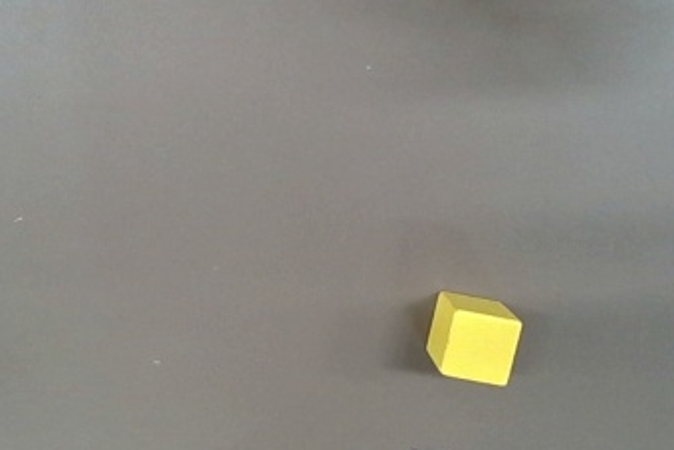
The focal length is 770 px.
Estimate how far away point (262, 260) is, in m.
0.579
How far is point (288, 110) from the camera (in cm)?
56.1
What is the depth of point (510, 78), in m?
0.553
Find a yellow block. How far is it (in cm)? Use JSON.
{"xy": [476, 339], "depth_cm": 53.5}
